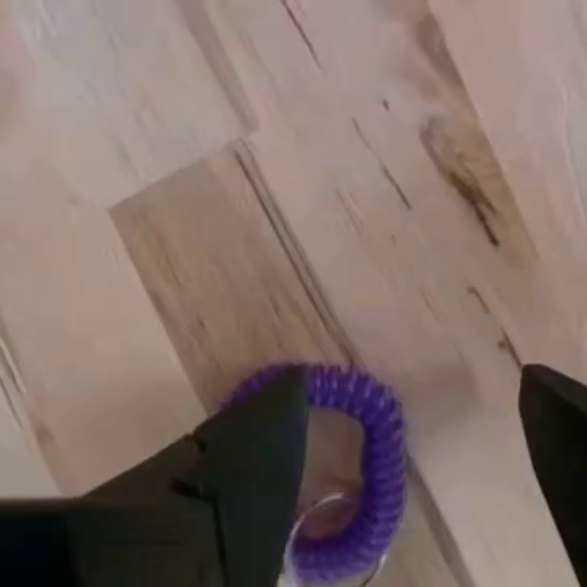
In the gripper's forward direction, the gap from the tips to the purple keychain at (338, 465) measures 0.5 in.
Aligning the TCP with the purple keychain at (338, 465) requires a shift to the left.
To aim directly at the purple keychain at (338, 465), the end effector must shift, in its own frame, down.
